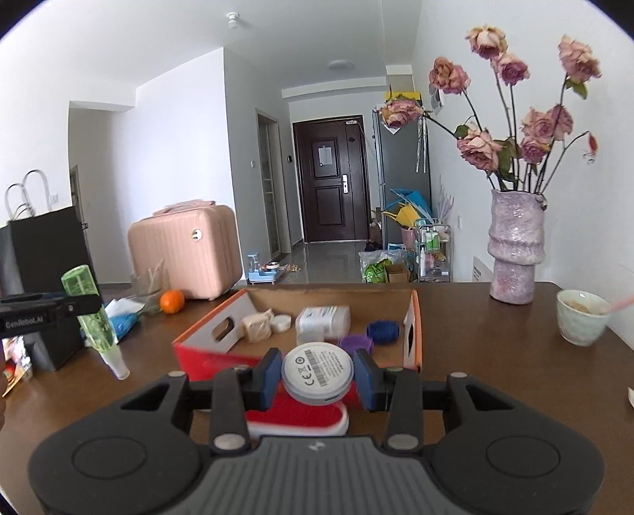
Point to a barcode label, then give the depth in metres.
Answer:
(317, 372), 0.132 metres

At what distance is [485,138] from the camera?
0.350 meters

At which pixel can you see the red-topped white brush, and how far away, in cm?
(297, 416), 29.0 cm

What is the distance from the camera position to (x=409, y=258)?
97.95 inches

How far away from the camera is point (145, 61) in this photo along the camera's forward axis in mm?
1991

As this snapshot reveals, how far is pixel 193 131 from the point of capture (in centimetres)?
257.5

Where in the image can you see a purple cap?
(357, 343)

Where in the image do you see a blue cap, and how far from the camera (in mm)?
(382, 331), 458 mm

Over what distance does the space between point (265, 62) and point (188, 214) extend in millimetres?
3364

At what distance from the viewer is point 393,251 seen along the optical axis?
278.9 cm

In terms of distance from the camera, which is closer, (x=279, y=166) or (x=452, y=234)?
(x=452, y=234)

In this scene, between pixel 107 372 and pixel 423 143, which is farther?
pixel 423 143

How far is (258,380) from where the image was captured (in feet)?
0.332

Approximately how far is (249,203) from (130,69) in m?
2.192

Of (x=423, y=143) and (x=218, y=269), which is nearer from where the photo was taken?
(x=218, y=269)

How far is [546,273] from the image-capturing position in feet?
2.181

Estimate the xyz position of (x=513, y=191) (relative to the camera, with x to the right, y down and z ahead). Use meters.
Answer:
(0.378, -0.183, 0.458)

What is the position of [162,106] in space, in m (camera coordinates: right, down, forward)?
(-1.756, -2.029, 2.537)

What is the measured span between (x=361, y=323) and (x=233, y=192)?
8.546ft

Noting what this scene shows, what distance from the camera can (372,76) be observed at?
11.249ft

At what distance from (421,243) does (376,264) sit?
0.691m
